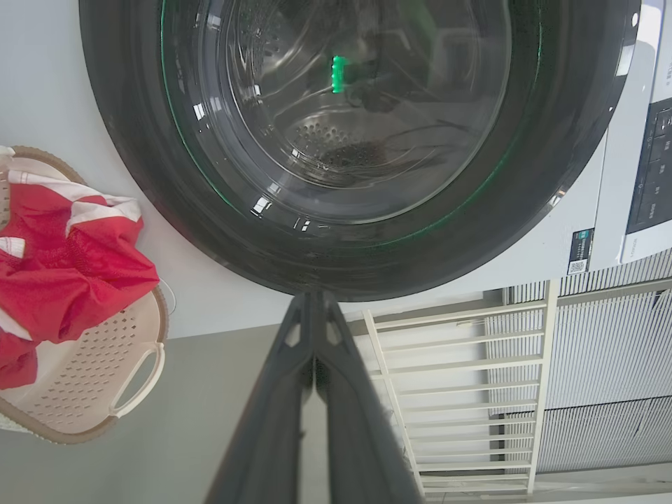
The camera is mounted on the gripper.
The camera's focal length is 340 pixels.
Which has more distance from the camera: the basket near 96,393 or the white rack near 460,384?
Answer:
The white rack is further.
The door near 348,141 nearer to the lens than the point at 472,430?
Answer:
Yep
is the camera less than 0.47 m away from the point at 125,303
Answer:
Yep
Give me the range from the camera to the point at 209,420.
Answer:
0.733 m, roughly.
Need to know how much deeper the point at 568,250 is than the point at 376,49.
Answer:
About 0.103 m.
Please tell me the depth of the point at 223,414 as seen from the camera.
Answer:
Maybe 0.791 m.
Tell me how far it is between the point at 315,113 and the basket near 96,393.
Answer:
Straight line: 0.410 m.
